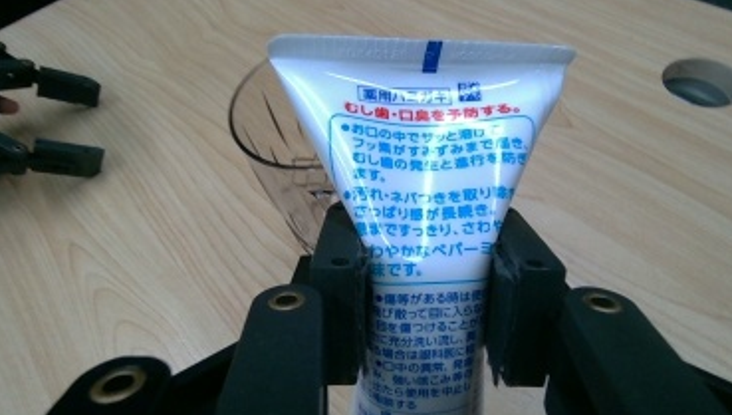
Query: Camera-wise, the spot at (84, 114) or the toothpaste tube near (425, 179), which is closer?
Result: The closer one is the toothpaste tube near (425, 179).
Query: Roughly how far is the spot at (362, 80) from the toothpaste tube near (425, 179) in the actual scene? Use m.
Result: About 0.023 m, straight-line.
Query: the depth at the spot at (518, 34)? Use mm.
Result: Somewhere near 338 mm.
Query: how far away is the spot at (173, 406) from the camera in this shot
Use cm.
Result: Approximately 6.1 cm.
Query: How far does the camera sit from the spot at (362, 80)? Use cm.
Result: Close to 8.5 cm.
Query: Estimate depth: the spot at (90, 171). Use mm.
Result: I'd estimate 310 mm.
